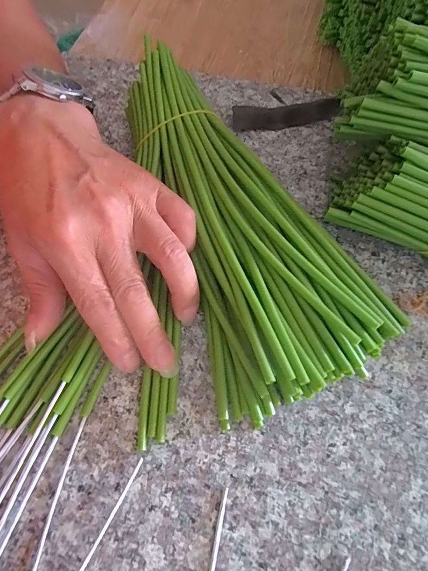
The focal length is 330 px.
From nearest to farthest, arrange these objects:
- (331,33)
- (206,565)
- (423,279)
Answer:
(206,565) → (423,279) → (331,33)

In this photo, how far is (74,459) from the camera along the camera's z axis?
7.52 inches

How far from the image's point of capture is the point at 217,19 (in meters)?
0.388

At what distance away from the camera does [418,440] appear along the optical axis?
18.9 cm

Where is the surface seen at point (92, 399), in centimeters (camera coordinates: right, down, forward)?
(-7.4, 7.0, 20.5)

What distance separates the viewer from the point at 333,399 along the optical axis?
0.200 metres

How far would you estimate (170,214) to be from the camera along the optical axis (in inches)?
7.96

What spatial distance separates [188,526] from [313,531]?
65mm

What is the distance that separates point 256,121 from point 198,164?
10.4cm

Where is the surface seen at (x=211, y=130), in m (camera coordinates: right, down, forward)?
(-0.002, -0.109, 0.237)

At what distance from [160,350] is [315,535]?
126 mm

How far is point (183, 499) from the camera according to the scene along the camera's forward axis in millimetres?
181

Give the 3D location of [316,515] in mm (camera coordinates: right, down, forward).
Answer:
(54, 121, 176)

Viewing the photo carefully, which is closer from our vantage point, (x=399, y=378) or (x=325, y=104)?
(x=399, y=378)

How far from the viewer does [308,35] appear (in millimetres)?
373

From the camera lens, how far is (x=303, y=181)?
0.889 ft

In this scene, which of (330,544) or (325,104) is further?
(325,104)

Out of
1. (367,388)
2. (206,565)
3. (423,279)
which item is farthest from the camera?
(423,279)

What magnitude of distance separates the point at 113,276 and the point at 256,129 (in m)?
0.199

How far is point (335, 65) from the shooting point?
35.0 centimetres

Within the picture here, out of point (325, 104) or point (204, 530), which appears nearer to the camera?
point (204, 530)

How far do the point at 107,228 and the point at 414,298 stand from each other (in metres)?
0.199

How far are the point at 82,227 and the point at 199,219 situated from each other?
7.5cm
